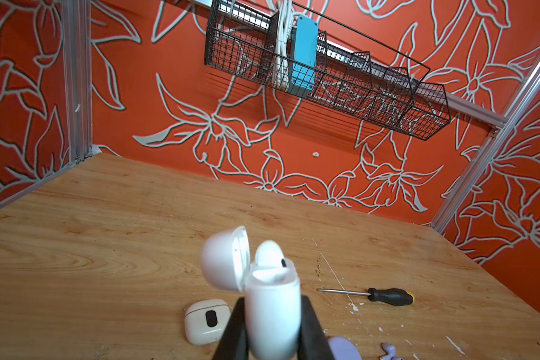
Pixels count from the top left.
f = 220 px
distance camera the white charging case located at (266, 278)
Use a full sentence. The z-distance from the camera to the white charging case located at (266, 278) is 8.2 centimetres.
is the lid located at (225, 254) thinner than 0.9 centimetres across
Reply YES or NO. NO
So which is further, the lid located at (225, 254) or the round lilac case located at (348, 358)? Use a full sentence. Of the lid located at (225, 254) and the round lilac case located at (348, 358), the one with the larger depth is the round lilac case.
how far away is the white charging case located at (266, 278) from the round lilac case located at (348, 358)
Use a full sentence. Measured in 3D, the distance from the round lilac case located at (348, 358) to the white charging case located at (266, 278) is 26.6 centimetres.
